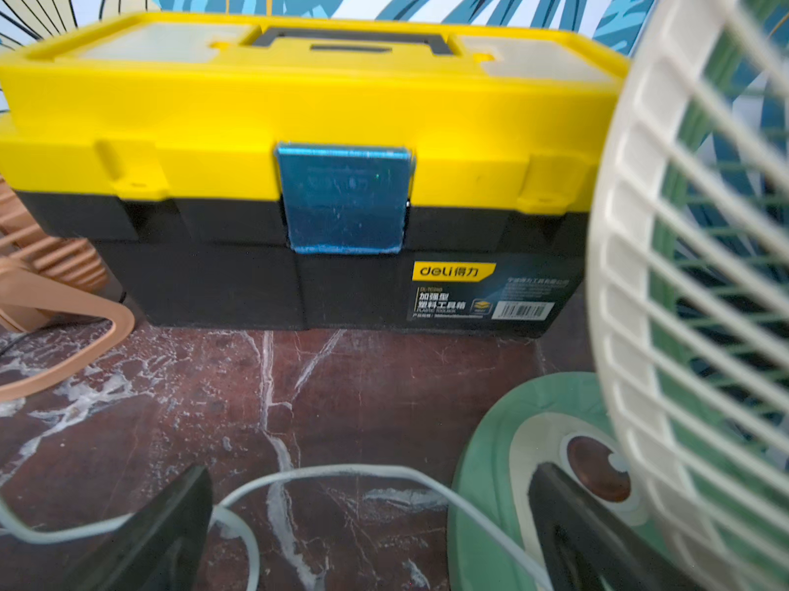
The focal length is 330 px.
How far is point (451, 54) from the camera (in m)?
0.199
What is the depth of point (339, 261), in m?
0.214
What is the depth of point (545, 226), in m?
0.190
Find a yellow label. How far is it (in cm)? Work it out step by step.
Location: (452, 271)
Endpoints: (413, 271), (493, 272)
Apparent size = √((493 − 413)² + (272 − 271)²) = 80 px
Actual size ≈ 5.4 cm
Distance = focal length × actual size ÷ apparent size = 330 × 5.4 ÷ 80 = 22.3 cm
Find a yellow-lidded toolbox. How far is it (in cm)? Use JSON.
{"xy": [223, 265], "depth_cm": 21.4}
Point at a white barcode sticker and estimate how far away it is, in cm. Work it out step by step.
Location: (522, 310)
Endpoints: (494, 309), (550, 311)
Apparent size = √((550 − 494)² + (311 − 309)²) = 56 px
Actual size ≈ 4.2 cm
Distance = focal length × actual size ÷ apparent size = 330 × 4.2 ÷ 56 = 24.8 cm
